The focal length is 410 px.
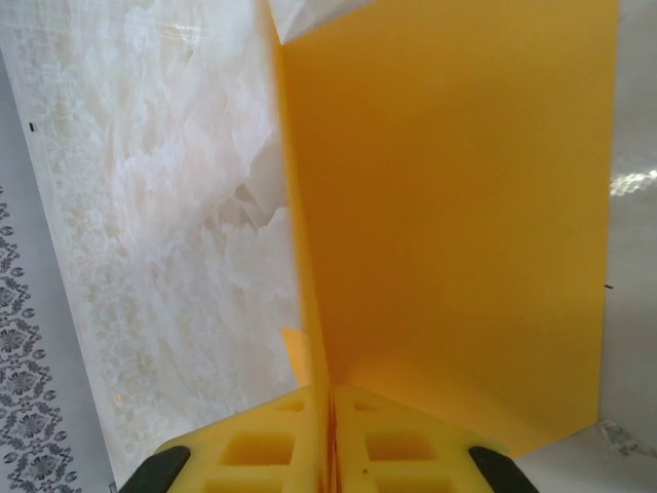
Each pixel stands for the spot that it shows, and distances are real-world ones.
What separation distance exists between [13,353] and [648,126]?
677 mm

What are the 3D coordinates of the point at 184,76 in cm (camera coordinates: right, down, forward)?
(-6.6, -8.0, 18.3)

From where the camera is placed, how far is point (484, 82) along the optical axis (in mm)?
87

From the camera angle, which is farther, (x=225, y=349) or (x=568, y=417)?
(x=225, y=349)

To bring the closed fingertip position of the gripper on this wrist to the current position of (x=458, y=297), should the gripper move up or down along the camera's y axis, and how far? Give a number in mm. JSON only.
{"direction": "up", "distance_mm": 24}

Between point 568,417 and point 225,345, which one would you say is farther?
point 225,345

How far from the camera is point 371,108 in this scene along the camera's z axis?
0.361 ft

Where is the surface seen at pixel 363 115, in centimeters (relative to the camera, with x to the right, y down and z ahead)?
(1.0, -3.8, 11.2)

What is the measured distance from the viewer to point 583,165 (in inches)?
3.02

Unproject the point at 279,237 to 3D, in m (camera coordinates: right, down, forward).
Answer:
(-0.019, -0.005, 0.153)

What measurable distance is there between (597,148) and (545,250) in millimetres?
22

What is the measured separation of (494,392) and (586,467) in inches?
0.91

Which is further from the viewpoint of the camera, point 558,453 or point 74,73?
point 74,73

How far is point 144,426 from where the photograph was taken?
360mm

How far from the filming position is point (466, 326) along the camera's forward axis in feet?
0.334

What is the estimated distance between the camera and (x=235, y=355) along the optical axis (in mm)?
199

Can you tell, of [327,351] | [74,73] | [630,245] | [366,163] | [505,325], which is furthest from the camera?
[74,73]

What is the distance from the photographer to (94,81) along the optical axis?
0.276 meters

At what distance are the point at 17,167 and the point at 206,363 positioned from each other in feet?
1.655

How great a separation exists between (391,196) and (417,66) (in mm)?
33

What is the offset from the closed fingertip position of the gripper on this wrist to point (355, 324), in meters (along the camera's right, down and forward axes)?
(0.008, -0.012, 0.038)

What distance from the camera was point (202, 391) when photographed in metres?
0.240

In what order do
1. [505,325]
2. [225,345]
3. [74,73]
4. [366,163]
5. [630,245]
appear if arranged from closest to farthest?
[630,245] < [505,325] < [366,163] < [225,345] < [74,73]

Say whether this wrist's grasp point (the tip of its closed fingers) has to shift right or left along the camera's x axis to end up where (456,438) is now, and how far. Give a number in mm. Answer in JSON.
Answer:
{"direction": "right", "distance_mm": 20}

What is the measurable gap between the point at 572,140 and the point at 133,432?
0.447 m

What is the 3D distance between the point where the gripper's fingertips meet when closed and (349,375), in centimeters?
4.6

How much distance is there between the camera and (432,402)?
11.4 cm
